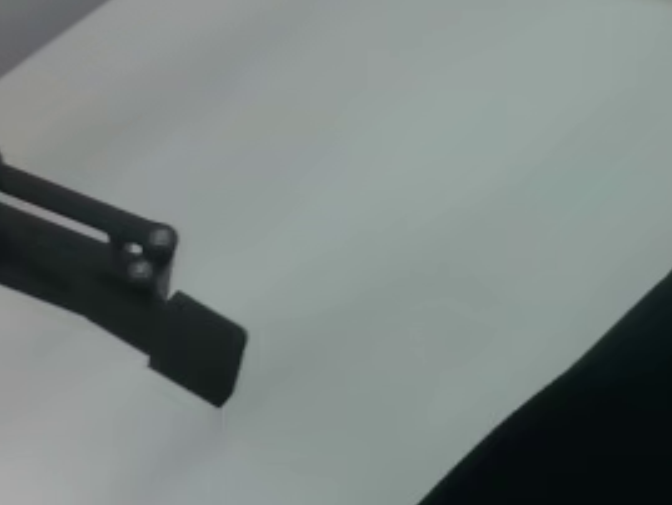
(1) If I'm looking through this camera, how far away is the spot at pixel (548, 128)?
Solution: 0.540 m
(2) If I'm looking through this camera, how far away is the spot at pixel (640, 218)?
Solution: 0.478 m
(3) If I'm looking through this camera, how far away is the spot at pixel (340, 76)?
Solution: 0.633 m
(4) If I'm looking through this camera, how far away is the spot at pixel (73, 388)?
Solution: 0.544 m
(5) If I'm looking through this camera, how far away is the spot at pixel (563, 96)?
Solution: 0.552 m
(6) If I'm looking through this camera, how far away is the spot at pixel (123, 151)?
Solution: 0.664 m
